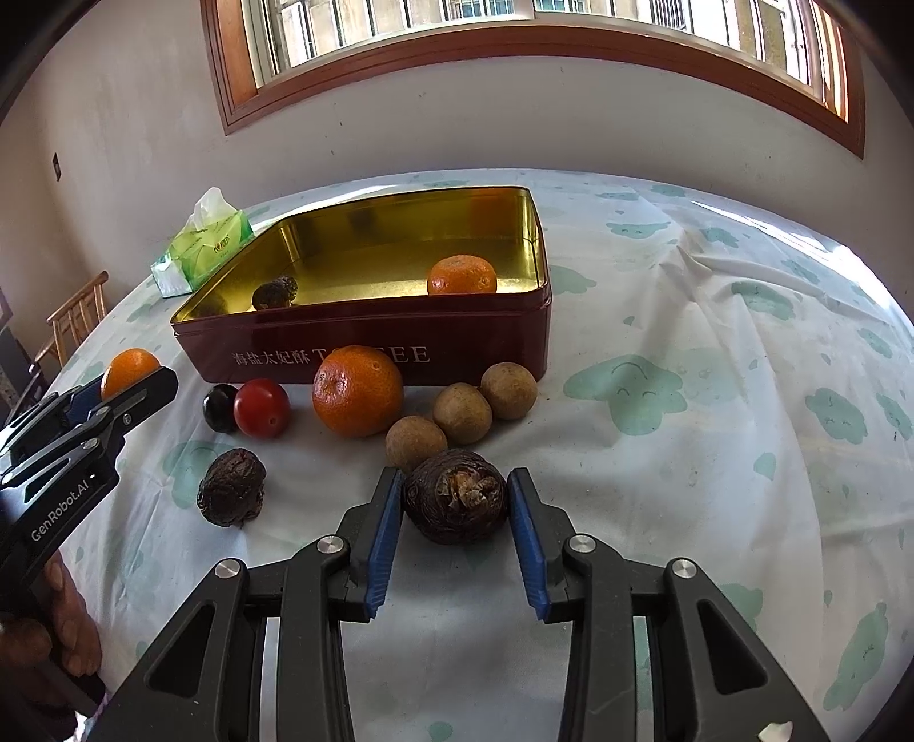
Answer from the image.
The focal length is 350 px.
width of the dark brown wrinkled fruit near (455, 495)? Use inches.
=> I'd say 1.3 in.
